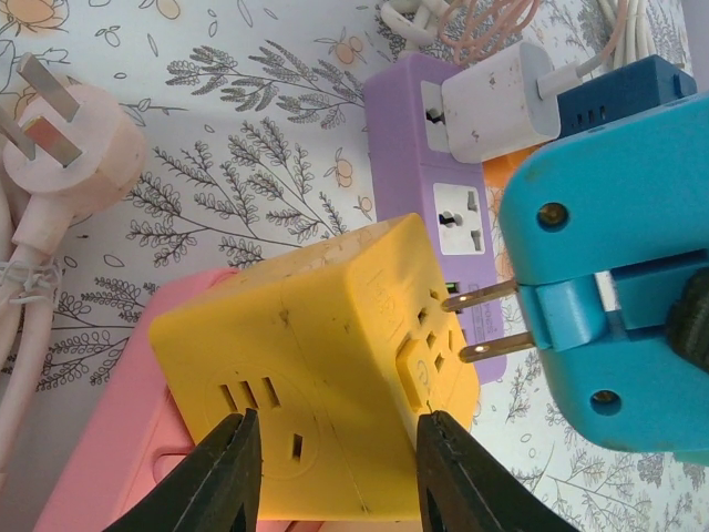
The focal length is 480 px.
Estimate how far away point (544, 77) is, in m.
0.202
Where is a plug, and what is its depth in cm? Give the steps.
Position in the image: (76, 174)
Opposite edges: (15, 243), (93, 86)
Span in the image = √((93 - 15)² + (243 - 86)²) = 175 px
True span ≈ 5.0 cm
Distance = focal length × true span / span in the image = 480 × 5.0 / 175 = 13.7 cm
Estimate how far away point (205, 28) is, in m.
0.194
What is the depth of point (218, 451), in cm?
7.4
